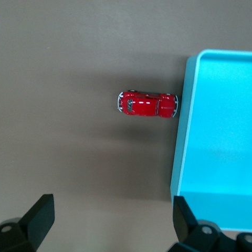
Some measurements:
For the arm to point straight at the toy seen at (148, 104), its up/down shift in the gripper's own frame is 7.6 centimeters up.
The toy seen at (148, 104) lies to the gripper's right.
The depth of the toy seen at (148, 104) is 37.1 centimeters.
